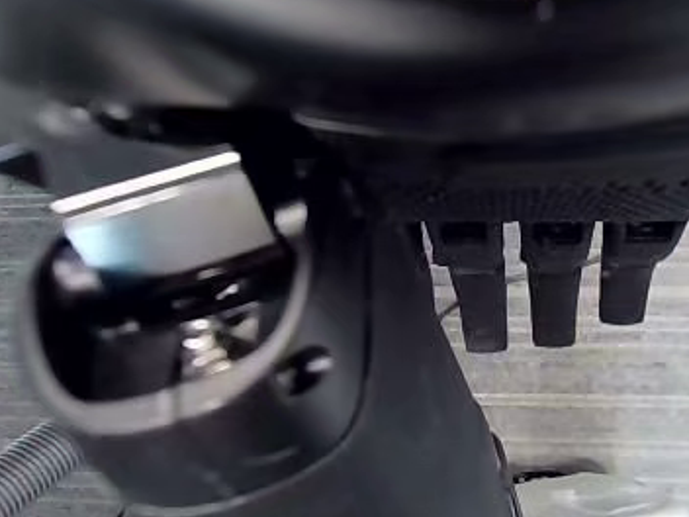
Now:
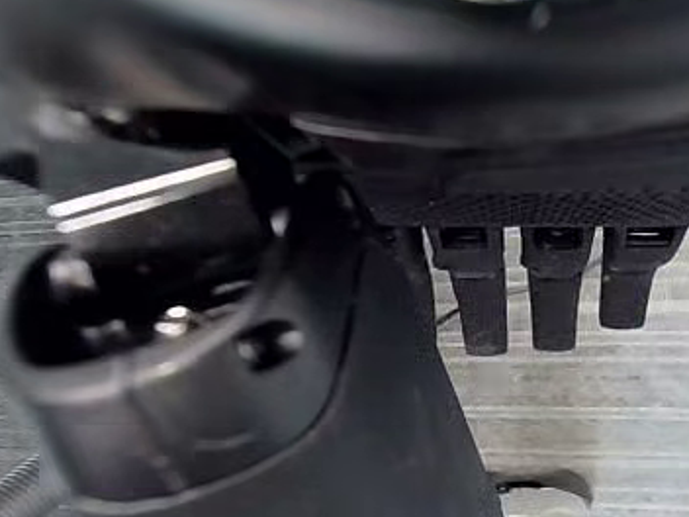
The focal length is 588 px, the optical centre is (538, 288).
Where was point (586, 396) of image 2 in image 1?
[608, 383]
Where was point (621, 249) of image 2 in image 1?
on the gripper
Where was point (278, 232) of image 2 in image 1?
on the gripper
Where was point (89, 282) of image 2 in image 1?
on the gripper
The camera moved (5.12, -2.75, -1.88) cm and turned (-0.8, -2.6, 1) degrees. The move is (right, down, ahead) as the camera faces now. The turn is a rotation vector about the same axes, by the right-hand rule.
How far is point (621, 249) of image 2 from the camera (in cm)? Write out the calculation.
Match in image 1: it moves with the camera, so can't triangulate
Depth ≈ 12.8 cm
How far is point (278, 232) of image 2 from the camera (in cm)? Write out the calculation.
Match in image 1: it moves with the camera, so can't triangulate
Depth ≈ 5.9 cm
